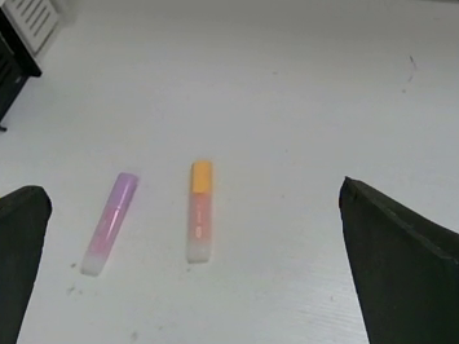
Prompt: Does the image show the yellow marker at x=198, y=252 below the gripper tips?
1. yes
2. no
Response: 1

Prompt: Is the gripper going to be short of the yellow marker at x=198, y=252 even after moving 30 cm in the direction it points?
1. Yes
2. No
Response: 2

